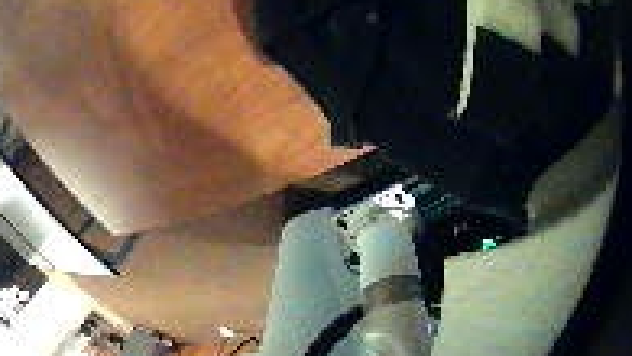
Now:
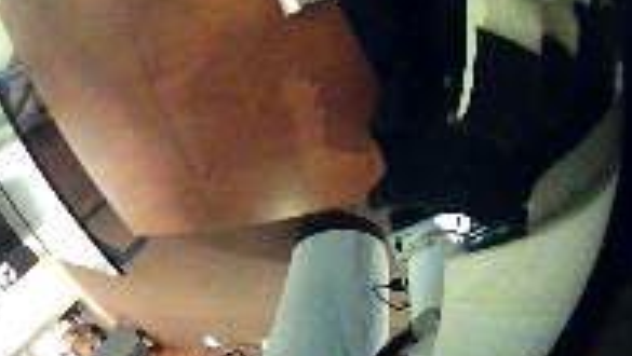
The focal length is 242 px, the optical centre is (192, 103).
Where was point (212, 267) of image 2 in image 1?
[211, 258]
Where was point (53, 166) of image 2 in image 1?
[41, 185]
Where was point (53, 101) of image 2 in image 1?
[28, 124]
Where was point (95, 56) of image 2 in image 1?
[54, 89]
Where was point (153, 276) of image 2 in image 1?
[155, 276]
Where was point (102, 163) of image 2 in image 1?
[76, 171]
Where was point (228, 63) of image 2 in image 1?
[151, 87]
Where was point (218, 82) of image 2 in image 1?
[147, 103]
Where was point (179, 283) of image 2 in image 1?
[184, 278]
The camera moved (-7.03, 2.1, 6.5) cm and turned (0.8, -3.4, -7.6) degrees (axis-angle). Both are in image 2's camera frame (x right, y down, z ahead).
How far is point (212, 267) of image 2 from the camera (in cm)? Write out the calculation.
Same point in image 1: (211, 258)
Lens distortion: too large to triangulate
Estimated depth ≈ 174.2 cm
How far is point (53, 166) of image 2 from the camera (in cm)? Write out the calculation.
Same point in image 1: (41, 185)
Lens distortion: too large to triangulate
Estimated depth ≈ 226.4 cm
